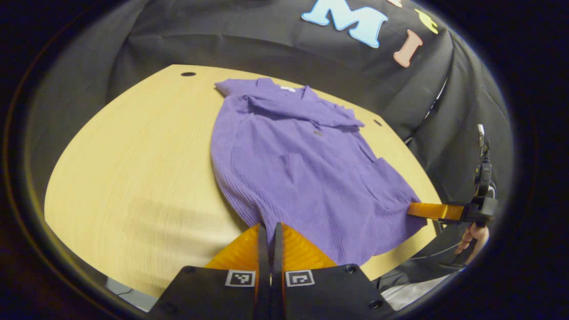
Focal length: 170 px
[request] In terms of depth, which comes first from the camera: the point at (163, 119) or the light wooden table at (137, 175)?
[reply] light wooden table at (137, 175)
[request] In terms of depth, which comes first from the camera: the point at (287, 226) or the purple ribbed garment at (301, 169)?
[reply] point at (287, 226)
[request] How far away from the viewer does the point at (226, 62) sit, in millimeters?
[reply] 586
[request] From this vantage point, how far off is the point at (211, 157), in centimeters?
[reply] 22.1
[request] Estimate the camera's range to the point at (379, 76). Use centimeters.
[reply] 65.5
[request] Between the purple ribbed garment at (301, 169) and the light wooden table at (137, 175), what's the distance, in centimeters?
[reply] 24.9
